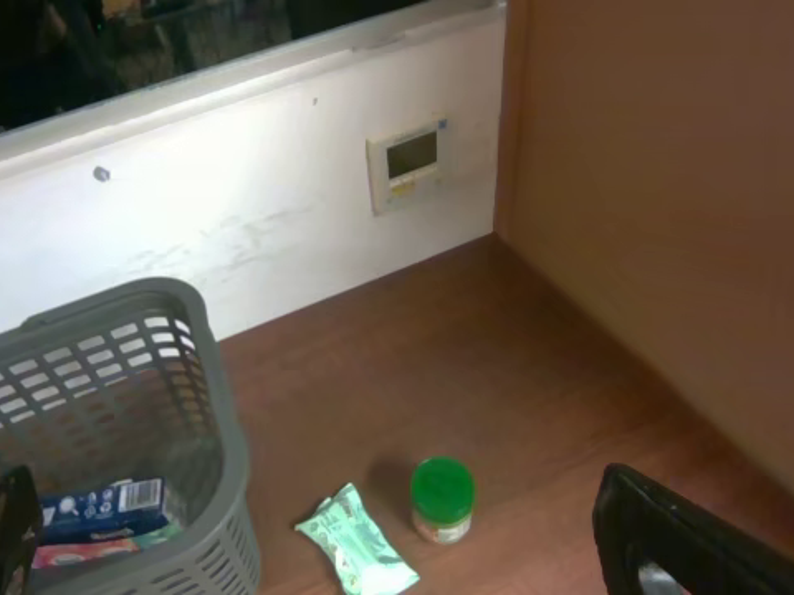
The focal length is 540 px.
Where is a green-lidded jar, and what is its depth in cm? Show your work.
Position in the image: (442, 485)
Endpoints: (442, 458), (442, 542)
Size in pixels = 542 - 458 = 84 px
Real size: about 9.1 cm
Depth = focal length * real size / size in pixels = 540 * 9.1 / 84 = 58.5 cm
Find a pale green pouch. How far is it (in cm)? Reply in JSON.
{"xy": [379, 571], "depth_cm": 56.4}
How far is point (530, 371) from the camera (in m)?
0.739
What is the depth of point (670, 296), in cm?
64.5
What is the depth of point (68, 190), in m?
0.630
